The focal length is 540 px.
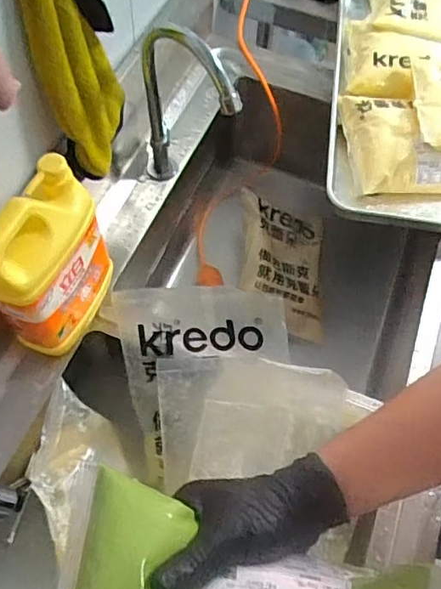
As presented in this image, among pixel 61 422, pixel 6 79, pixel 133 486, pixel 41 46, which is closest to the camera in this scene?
pixel 133 486

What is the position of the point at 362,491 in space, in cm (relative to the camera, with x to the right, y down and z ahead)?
(10.3, 14.3, 38.9)

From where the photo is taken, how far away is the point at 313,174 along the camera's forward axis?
108.0 cm

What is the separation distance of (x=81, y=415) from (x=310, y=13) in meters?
0.873

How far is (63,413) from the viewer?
63.5 cm

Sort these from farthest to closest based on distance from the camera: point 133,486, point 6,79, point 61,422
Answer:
point 61,422 > point 6,79 > point 133,486

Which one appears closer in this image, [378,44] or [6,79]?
[6,79]

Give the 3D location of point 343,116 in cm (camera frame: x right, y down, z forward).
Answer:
(19.2, -27.7, 82.8)

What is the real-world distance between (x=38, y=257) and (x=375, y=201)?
1.641ft

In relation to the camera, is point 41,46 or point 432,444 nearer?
point 432,444

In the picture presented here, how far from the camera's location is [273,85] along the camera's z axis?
36.23 inches

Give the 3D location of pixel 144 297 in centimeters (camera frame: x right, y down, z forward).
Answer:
(-9.2, 0.3, 64.6)

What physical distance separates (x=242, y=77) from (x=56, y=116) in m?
0.426

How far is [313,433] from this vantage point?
594 mm

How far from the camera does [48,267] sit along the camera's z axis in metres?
0.550

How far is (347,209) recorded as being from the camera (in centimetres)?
75.4

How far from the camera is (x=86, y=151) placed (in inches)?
26.17

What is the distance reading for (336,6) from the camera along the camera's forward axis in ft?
3.397

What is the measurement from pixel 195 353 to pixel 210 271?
33.2cm

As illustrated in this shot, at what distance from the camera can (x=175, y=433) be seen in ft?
1.977

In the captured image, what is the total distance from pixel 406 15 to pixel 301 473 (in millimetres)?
860

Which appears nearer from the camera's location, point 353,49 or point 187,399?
point 187,399

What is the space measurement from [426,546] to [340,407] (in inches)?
6.87
